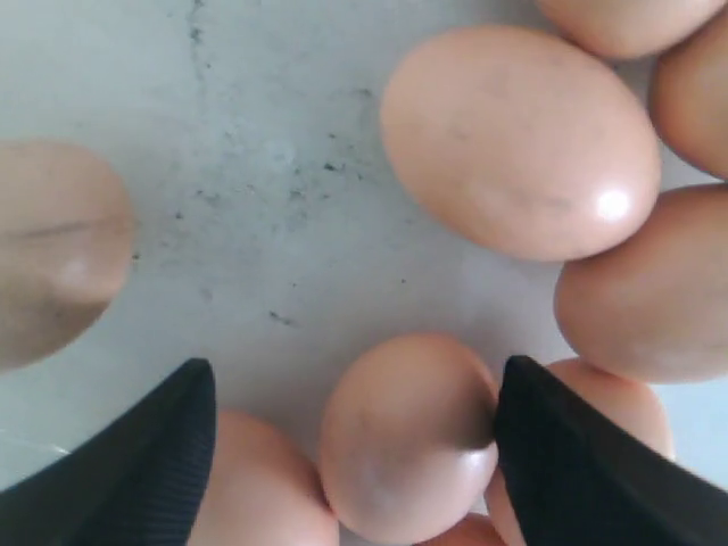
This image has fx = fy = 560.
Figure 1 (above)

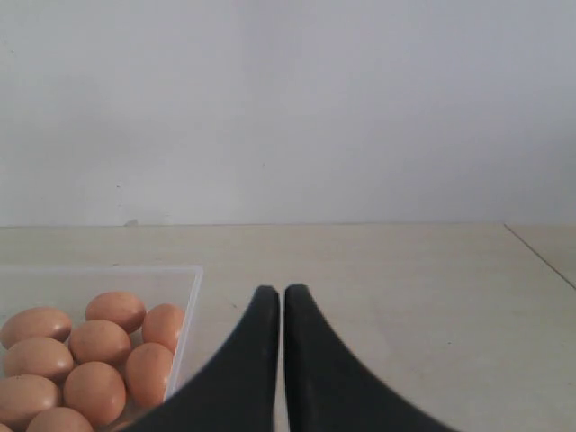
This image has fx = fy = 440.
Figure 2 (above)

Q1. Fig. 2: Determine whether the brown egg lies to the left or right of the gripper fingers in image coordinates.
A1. left

